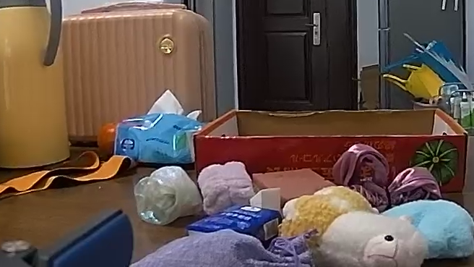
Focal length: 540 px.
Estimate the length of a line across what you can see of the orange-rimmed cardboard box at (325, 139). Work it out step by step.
True size ≈ 34.3 cm
Opposite edges: (201, 128), (467, 153)
Size in pixels = √((467 − 201)² + (153 − 128)²) = 267 px
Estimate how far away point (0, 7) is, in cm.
73.0
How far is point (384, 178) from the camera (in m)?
0.533
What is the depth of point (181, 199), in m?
0.524
